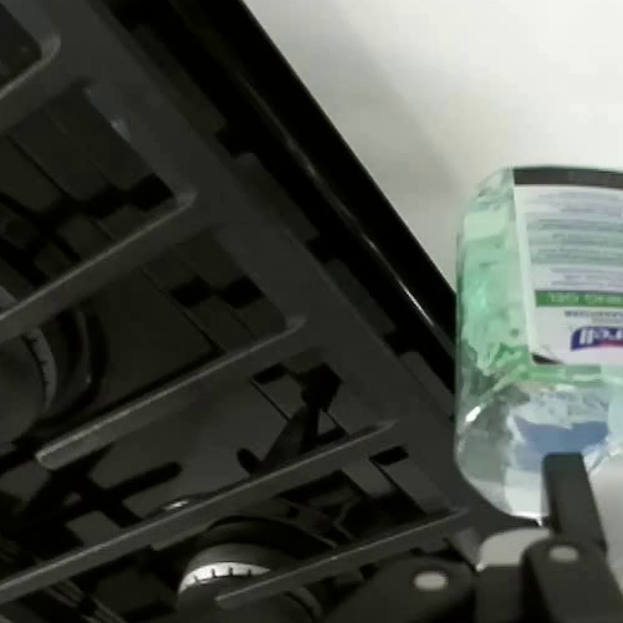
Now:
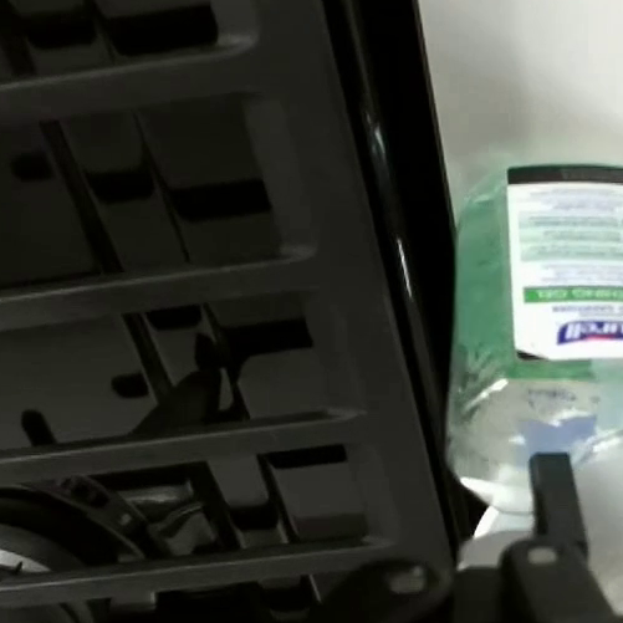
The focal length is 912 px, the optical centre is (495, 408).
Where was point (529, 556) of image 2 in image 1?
on the gripper
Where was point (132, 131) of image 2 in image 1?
[173, 261]
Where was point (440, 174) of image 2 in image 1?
[400, 214]
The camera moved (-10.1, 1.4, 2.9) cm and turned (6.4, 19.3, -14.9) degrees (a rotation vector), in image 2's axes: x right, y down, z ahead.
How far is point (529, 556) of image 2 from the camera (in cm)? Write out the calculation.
Same point in image 1: it moves with the camera, so can't triangulate
Depth ≈ 12.6 cm
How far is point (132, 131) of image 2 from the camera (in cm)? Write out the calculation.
Same point in image 1: (173, 261)
Lens distortion: small
Corrected for the turn = (173, 261) rotated by (-6.4, -19.3, 14.9) degrees = (-173, 210)
Disparity in x = -173 - 132 = -305 px
Pixels from centre = -173 - 495 = -668 px
Depth = (focal length × move right - pixels from centre × move ahead) / disparity = (912 × (-10.1) - (-668) × 2.9) / (-305) = (-9211.2 - (-1937.2)) / (-305) = -7274 / (-305) = 23.8 cm
